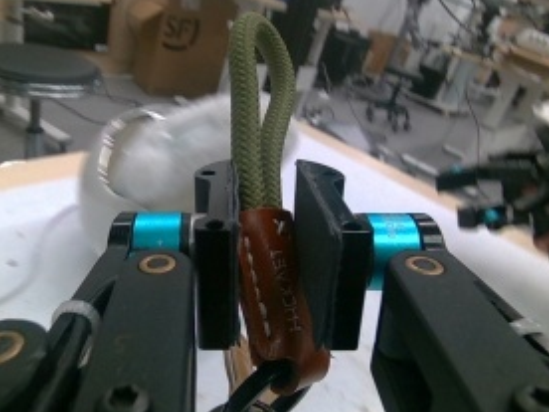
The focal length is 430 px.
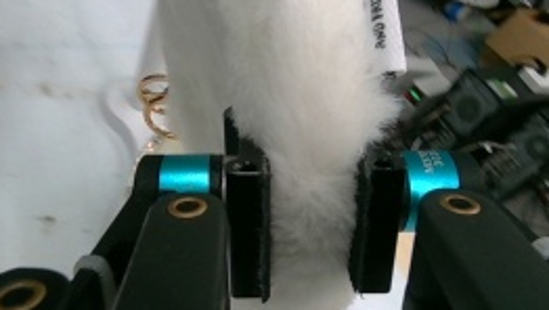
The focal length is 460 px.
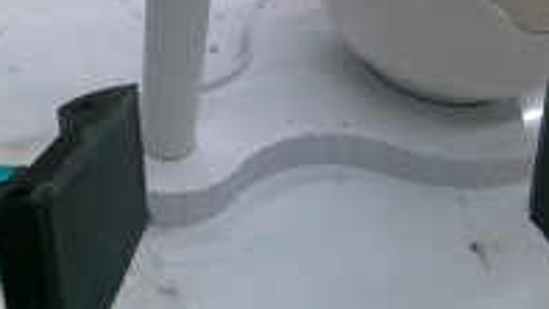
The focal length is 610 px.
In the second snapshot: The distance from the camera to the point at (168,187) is 90 millimeters.
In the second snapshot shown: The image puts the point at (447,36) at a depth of 2355 millimeters.
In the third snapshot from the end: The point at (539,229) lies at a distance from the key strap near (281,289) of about 413 millimeters.
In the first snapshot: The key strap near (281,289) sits 100 millimeters from the camera.
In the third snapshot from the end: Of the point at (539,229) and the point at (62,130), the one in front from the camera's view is the point at (539,229).
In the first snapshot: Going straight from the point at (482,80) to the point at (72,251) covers 4240 millimeters.
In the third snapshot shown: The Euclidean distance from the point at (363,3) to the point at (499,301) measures 123 millimeters.
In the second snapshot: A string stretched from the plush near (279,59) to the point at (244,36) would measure 11 millimeters.
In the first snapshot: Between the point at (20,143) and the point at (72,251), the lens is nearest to the point at (72,251).
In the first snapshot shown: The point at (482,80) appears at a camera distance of 3906 millimeters.
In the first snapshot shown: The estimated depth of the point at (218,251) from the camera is 79 millimeters.
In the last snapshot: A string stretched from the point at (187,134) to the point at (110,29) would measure 109 millimeters.
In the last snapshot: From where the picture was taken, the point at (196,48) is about 196 millimeters away.
